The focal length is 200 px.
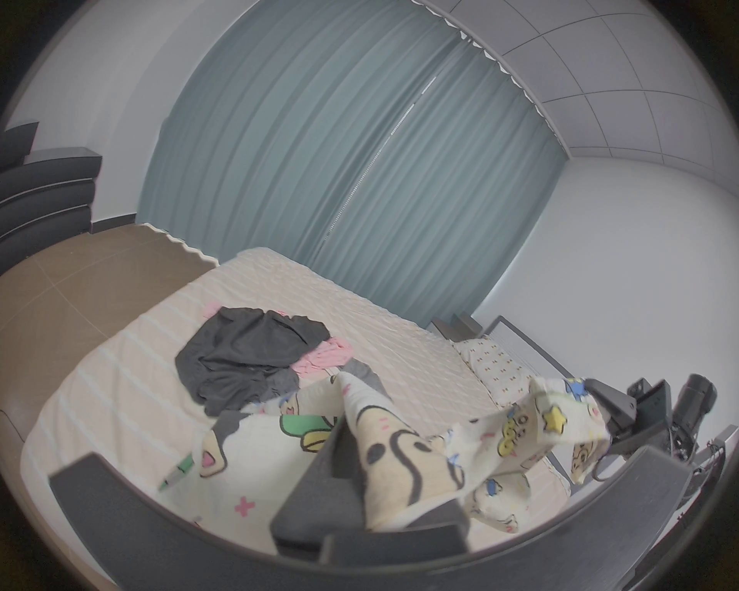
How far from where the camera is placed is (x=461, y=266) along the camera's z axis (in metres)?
1.73

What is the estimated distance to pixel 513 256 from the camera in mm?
1748

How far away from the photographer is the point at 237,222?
1.30 m

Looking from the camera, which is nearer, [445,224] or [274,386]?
[274,386]

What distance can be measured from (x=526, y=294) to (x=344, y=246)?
163.0cm

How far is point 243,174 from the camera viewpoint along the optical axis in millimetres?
1161

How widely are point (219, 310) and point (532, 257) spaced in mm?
2284

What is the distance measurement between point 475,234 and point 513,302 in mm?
709

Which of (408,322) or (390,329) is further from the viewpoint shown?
(408,322)

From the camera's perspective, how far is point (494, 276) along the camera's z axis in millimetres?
1823

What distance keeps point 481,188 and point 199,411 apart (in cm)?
207.0

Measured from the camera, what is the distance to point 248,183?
3.922ft

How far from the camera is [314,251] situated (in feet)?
4.77

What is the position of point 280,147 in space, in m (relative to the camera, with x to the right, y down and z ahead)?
(-0.608, -1.027, 1.122)

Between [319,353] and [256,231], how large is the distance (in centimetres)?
124.0

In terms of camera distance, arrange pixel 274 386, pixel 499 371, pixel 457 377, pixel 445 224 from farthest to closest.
pixel 445 224 → pixel 499 371 → pixel 457 377 → pixel 274 386

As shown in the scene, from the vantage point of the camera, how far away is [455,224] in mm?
1547

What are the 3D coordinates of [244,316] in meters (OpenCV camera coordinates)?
(-0.293, 0.052, 0.426)

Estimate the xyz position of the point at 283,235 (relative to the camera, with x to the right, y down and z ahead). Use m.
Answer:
(-0.632, -0.444, 1.388)

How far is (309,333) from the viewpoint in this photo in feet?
1.76

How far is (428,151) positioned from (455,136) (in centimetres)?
28.4

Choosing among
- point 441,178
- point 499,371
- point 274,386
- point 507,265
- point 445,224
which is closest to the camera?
point 274,386

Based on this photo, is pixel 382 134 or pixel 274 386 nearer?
pixel 274 386
